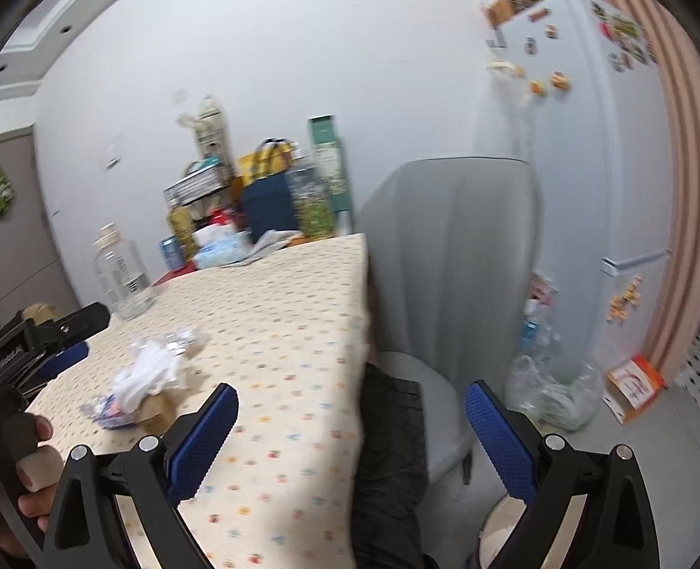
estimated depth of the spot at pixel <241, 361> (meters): 0.306
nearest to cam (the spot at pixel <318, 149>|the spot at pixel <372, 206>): spot at pixel <372, 206>
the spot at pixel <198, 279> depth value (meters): 0.631
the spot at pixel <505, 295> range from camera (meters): 0.350
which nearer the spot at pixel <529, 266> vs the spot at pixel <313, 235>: spot at pixel <529, 266>
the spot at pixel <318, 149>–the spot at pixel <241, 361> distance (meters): 0.833
